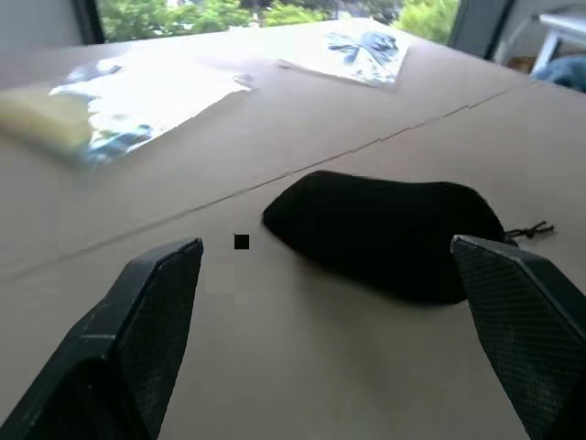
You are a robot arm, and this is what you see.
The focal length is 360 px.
Operator: In this picture, how far from the camera is the surface at column 533, row 395? I need it in centimeters. Answer in a sentence.
Robot: It's roughly 6.8 cm from the lens.
Operator: Calculate the distance from the surface at column 177, row 352 to the surface at column 224, row 185. I need it in centimeters. Tell me briefly.
Robot: About 21.6 cm.
Operator: Please compare the surface at column 224, row 185 and the surface at column 363, row 423 and say which is nearer to the camera. Answer in a sentence.
Robot: The surface at column 363, row 423 is closer to the camera.
